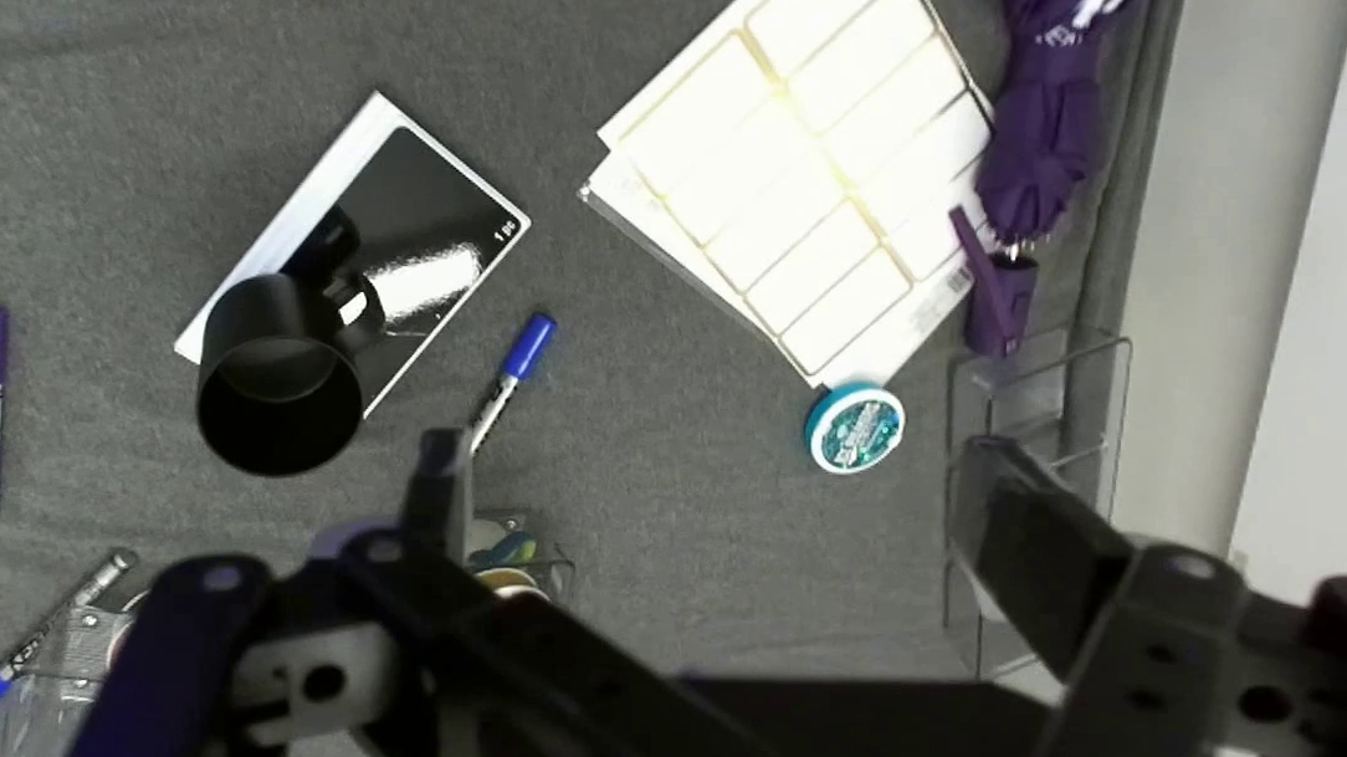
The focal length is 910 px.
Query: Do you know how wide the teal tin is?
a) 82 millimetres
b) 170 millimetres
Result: a
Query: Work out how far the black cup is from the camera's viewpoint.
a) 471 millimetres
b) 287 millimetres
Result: a
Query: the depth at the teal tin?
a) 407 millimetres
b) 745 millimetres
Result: b
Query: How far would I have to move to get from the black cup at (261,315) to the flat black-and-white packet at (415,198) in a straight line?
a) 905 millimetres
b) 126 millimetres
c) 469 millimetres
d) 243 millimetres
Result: b
